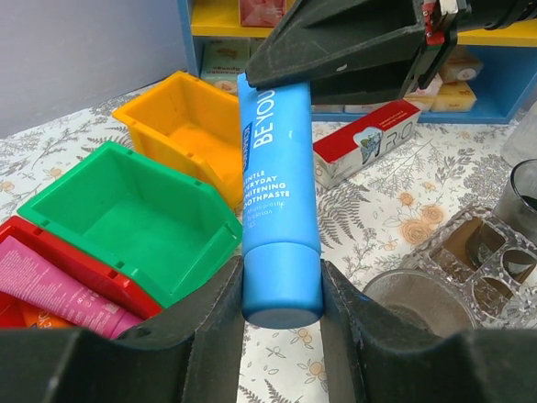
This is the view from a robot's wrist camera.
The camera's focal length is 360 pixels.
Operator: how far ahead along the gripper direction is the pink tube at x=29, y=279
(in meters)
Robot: 0.080
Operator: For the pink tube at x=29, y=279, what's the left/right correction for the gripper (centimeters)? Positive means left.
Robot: +22.6
